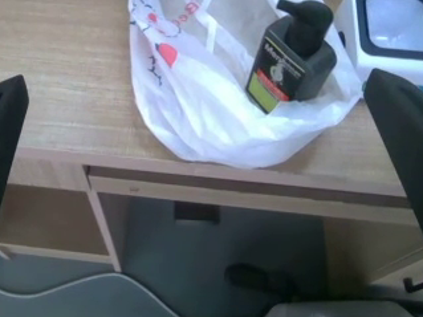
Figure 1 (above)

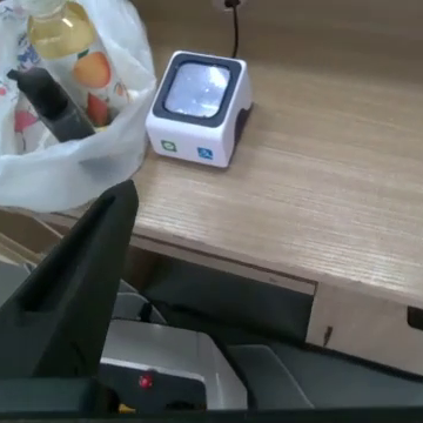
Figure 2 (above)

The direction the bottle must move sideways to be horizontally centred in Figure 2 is right.
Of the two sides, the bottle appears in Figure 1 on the right.
